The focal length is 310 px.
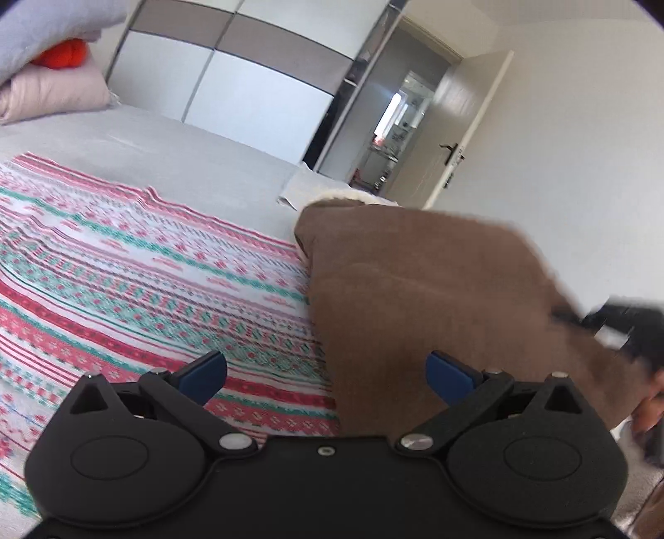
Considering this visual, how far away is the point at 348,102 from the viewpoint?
5.816ft

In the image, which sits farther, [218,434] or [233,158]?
[233,158]

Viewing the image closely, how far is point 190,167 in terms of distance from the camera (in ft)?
2.012

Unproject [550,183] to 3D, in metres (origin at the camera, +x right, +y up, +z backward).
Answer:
(1.167, 0.505, -1.211)

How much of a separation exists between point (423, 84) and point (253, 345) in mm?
3693

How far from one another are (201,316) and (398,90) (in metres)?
3.754

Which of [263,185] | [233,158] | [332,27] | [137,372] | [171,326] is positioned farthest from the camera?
[332,27]

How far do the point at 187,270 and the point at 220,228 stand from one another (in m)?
0.139

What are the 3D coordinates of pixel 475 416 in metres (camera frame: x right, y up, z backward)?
(0.040, -0.036, -0.070)

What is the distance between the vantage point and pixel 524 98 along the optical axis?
4.505 feet

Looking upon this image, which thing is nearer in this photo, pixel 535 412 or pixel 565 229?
pixel 535 412

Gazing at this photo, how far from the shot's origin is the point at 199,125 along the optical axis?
1677 millimetres

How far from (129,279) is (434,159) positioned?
2.237 metres

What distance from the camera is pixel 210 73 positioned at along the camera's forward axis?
1505 mm

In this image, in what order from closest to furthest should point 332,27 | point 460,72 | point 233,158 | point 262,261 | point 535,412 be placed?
1. point 535,412
2. point 262,261
3. point 233,158
4. point 332,27
5. point 460,72

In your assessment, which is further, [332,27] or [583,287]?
[332,27]

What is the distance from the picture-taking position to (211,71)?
1.503m

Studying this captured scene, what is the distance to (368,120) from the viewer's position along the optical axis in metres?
3.253

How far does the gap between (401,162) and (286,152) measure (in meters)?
1.136

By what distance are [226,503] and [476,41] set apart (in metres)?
3.033

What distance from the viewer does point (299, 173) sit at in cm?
107.9

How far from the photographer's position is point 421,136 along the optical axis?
2312mm

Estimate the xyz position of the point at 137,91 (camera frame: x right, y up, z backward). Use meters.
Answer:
(-1.229, 1.251, -1.452)
